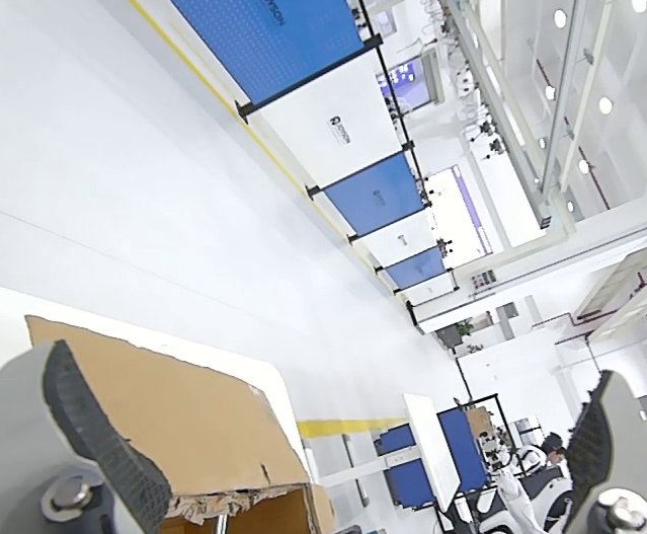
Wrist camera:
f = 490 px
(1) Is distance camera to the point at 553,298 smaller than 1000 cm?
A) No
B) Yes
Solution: B) Yes
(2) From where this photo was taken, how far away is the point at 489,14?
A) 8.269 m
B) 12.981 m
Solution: A) 8.269 m
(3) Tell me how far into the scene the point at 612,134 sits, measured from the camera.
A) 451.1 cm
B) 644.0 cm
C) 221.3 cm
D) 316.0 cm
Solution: B) 644.0 cm
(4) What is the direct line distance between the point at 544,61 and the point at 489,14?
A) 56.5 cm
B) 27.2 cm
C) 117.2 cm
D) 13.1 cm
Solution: C) 117.2 cm
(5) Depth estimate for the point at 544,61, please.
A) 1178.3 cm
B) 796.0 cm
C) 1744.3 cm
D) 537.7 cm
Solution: B) 796.0 cm
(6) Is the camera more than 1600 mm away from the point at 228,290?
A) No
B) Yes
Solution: B) Yes
